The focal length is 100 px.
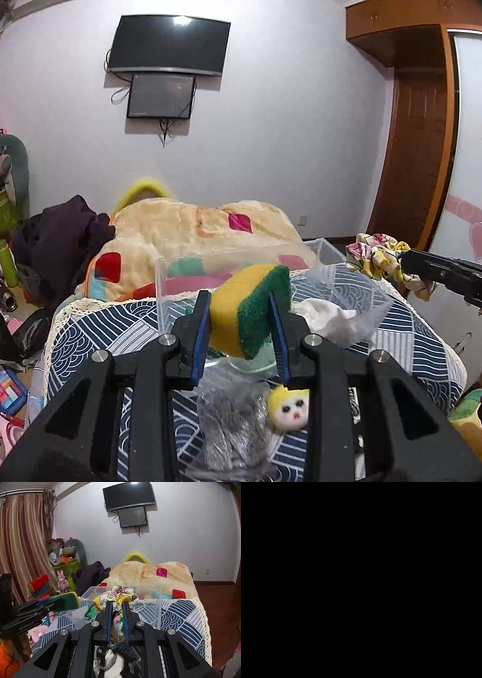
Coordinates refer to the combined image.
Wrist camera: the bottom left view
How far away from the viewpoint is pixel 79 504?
4.398 ft

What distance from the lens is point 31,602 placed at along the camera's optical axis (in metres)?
0.16

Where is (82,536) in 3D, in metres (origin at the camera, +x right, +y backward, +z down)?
(-0.702, -1.636, -0.810)

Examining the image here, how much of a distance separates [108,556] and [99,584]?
101.7cm

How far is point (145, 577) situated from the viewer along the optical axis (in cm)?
69.8

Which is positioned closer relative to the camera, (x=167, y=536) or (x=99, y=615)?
(x=99, y=615)

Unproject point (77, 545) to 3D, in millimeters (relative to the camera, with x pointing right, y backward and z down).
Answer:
(-768, -1617, -629)

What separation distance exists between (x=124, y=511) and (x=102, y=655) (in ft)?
5.03

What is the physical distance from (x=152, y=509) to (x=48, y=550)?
6.696 feet

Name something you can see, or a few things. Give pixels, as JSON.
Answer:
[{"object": "clear plastic bin", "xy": [158, 602]}]

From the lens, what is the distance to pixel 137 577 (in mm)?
730

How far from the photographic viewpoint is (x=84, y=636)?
0.205 feet

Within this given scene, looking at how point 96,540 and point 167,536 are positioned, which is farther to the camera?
point 96,540

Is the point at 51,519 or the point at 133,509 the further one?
the point at 51,519

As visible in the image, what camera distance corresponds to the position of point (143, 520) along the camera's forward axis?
118.9 cm

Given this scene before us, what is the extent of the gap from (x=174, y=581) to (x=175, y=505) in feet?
3.97

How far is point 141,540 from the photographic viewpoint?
1405mm

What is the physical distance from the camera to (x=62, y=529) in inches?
65.78
